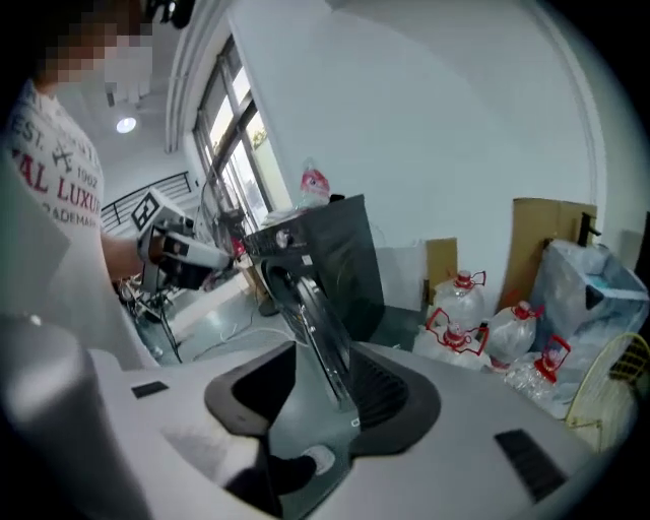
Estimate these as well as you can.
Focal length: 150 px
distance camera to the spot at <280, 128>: 112.2 cm
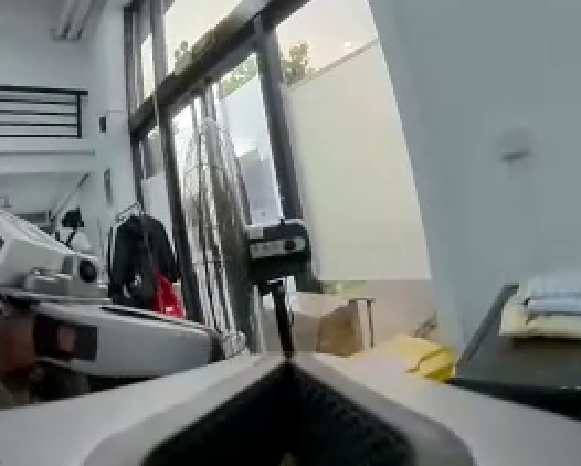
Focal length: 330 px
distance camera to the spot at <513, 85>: 89.6 cm
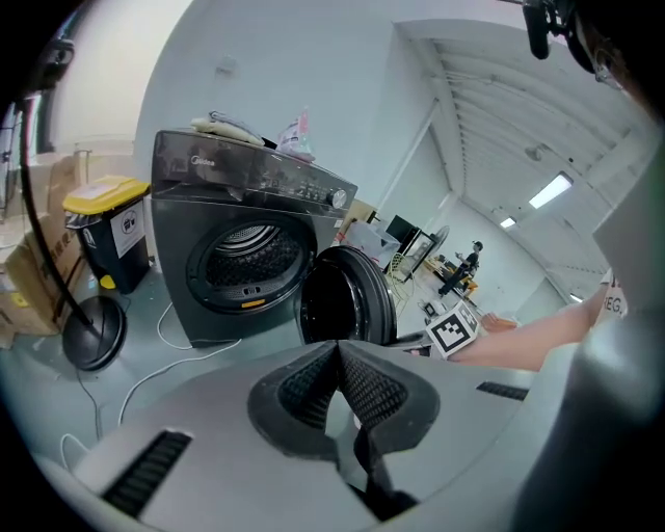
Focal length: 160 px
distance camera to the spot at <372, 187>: 169.4 cm
